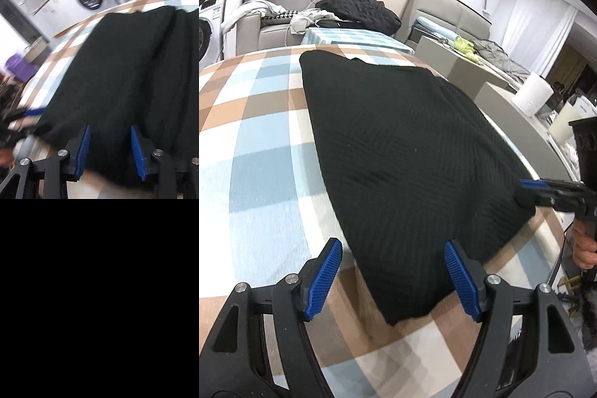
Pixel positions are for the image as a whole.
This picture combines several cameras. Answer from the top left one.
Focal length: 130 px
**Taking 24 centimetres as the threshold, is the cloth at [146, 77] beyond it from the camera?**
nope

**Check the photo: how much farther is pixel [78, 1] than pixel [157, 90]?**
185 centimetres

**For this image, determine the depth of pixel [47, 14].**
255 centimetres

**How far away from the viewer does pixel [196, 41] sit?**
14 centimetres

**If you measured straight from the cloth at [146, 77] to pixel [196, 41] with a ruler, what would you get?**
11 centimetres

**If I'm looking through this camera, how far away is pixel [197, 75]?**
12 centimetres

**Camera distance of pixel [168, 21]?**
18 centimetres

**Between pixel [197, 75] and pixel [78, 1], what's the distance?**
270 centimetres

